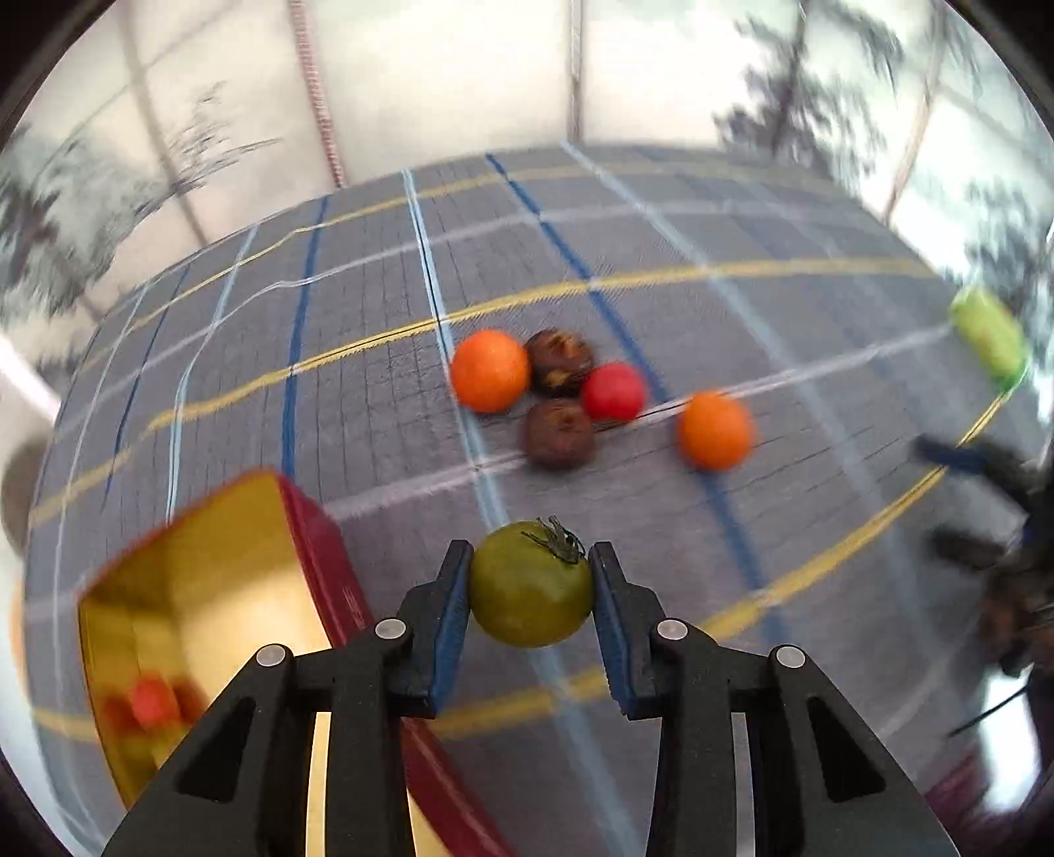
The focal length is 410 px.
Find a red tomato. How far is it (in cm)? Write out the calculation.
Location: (612, 391)
Edge pixels: (603, 364), (622, 423)
Span in pixels = √((622 - 603)² + (423 - 364)²) = 62 px
True span ≈ 2.9 cm
Distance = focal length · true span / span in pixels = 410 · 2.9 / 62 = 19.2 cm
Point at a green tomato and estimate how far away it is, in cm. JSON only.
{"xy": [530, 593], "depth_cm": 10.1}
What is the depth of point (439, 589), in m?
0.092
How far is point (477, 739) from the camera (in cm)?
12.9
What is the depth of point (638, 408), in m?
0.187
